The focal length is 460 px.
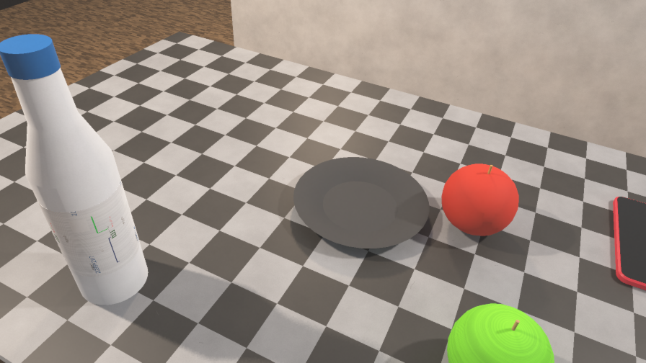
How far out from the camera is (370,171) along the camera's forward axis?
55.9 centimetres

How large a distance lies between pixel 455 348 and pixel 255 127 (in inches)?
16.04

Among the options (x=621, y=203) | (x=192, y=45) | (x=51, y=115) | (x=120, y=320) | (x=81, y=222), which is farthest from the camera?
(x=192, y=45)

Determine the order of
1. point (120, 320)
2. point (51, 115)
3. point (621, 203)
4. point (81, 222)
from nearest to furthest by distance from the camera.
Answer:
point (51, 115) → point (81, 222) → point (120, 320) → point (621, 203)

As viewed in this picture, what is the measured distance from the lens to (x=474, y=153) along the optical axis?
0.620m

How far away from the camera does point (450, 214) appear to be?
47.8 centimetres

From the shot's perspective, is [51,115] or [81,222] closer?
[51,115]

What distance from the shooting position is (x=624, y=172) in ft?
1.979

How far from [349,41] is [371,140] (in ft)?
1.280

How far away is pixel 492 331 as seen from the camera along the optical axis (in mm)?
329

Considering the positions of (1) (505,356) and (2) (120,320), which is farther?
(2) (120,320)

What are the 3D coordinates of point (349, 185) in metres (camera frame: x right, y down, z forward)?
(0.032, 0.005, 0.547)

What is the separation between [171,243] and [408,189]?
26.9 cm

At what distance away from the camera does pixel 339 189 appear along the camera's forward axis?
540mm

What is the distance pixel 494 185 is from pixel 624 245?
167mm

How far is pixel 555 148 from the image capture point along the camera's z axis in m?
0.640

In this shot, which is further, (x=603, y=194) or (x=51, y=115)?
(x=603, y=194)

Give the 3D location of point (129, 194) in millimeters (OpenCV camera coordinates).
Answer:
(-221, 15, 521)

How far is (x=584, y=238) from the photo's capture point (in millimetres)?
505

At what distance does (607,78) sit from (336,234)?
0.598 metres

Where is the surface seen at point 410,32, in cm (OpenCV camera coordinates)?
(16.8, -28.7, 87.5)

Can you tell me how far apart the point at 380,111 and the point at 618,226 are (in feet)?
1.119

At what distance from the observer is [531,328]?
0.333 meters
